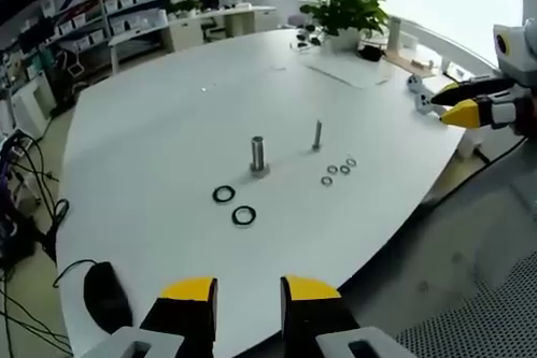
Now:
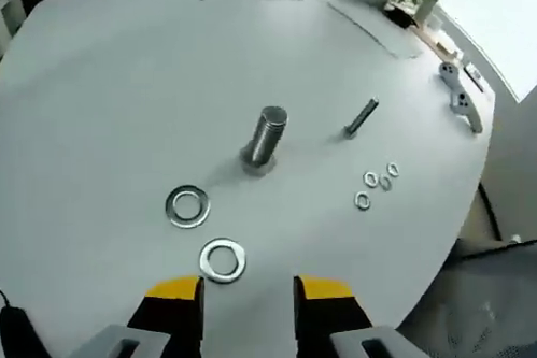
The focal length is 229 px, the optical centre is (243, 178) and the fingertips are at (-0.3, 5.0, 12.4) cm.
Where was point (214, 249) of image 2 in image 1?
[240, 211]
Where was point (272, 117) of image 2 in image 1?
[257, 141]
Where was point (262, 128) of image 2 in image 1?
[255, 149]
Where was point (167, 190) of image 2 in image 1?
[211, 190]
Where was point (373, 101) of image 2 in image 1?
[319, 122]
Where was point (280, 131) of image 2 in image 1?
[262, 147]
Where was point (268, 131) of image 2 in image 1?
[257, 150]
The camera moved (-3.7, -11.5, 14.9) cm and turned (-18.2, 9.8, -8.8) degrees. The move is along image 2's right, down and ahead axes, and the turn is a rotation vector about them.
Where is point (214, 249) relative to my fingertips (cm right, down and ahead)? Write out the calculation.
Match in image 1: (240, 211)
Lens distortion: small
With the camera's turn undone = (240, 211) rotated by (18.2, -9.8, 8.8) degrees = (201, 134)
Disparity in y = 134 − 249 = -115 px
Pixels from centre = 134 − 178 = -44 px
Depth = (focal length × move down − pixels from centre × move ahead) / disparity = (229 × (-11.5) − (-44) × 14.9) / (-115) = (-2633.5 − (-655.6)) / (-115) = -1977.9 / (-115) = 17.2 cm
Right of the camera ≈ -2.3 cm
Down from the camera ≈ 5.5 cm
Offset = (right, down, depth) − fingertips = (-2.3, 5.5, 17.2) − (-0.3, 5.0, 12.4) = (-2.0, 0.5, 4.8) cm
Between the fingers? no
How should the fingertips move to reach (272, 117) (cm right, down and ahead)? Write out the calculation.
Match in image 1: (257, 141)
Lens distortion: small
With the camera's turn undone = (257, 141) rotated by (18.2, -9.8, 8.8) degrees = (229, 59)
Disparity in y = 59 − 117 = -58 px
Pixels from centre = 59 − 178 = -119 px
Depth = (focal length × move down − pixels from centre × move ahead) / disparity = (229 × (-11.5) − (-119) × 14.9) / (-58) = (-2633.5 − (-1773.1)) / (-58) = -860.4 / (-58) = 14.8 cm
Right of the camera ≈ 1.9 cm
Down from the camera ≈ -4.1 cm
Offset = (right, down, depth) − fingertips = (1.9, -4.1, 14.8) − (-0.3, 5.0, 12.4) = (2.2, -9.1, 2.4) cm
Between the fingers? no
